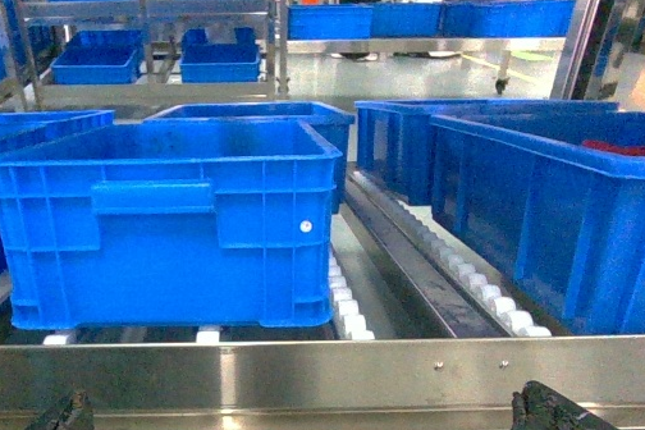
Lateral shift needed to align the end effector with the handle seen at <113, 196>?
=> Left by 0.129 m.
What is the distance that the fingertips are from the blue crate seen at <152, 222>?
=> 0.368 m.
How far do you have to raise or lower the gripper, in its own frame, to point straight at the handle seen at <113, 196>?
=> Down by 0.076 m.
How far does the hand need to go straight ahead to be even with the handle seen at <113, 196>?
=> 0.330 m.
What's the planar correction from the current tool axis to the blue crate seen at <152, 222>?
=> Left by 0.100 m, down by 0.103 m.
